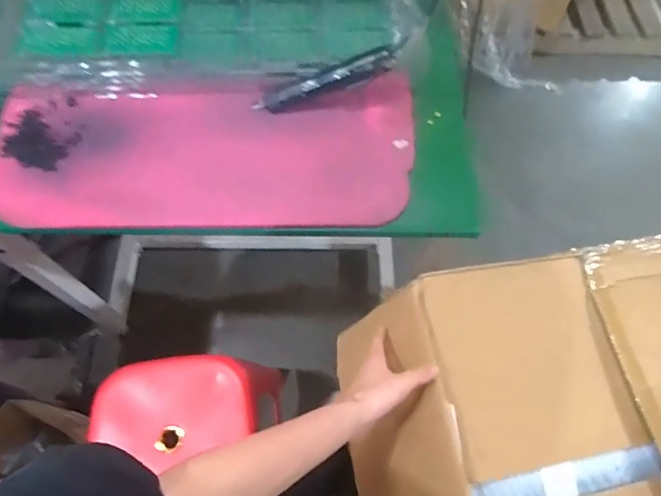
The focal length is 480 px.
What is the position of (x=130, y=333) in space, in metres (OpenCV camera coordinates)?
(-0.577, 0.246, 1.383)

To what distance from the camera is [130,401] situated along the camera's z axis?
2.798ft

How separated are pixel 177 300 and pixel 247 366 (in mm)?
313

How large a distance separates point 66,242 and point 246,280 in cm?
58.4

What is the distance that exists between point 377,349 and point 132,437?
510 millimetres

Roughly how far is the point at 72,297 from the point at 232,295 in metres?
0.477

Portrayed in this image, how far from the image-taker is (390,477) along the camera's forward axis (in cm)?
62.3

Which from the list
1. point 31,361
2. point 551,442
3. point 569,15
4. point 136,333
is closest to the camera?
point 551,442

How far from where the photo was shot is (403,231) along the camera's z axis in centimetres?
67.5

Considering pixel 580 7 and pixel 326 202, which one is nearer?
pixel 326 202

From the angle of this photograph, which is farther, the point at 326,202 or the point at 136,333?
the point at 136,333

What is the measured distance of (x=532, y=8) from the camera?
1.508 metres

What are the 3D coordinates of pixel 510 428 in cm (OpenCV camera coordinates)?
(24.1, 24.2, 64.3)

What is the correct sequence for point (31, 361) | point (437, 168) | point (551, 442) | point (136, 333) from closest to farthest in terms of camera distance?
point (551, 442) → point (437, 168) → point (31, 361) → point (136, 333)

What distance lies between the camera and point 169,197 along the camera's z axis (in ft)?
2.366

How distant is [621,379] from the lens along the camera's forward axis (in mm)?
624

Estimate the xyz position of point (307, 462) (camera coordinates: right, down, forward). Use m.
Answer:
(-0.022, 0.206, 0.460)

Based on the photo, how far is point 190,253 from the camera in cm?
139.2

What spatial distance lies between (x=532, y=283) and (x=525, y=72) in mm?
1248

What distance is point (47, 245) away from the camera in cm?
145.4

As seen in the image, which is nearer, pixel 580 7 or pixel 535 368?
pixel 535 368

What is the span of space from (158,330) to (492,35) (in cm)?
139.7

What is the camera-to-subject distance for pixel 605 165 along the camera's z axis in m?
1.699
